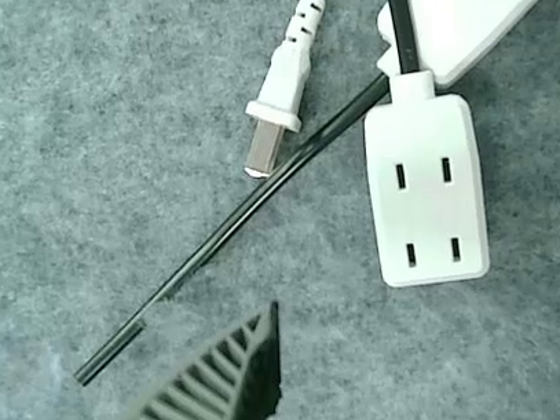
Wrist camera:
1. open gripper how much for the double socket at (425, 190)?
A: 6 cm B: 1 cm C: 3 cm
C
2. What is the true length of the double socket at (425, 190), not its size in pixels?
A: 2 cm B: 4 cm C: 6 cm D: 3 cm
C
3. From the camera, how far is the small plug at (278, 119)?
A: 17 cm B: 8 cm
A
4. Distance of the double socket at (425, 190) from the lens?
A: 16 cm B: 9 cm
A
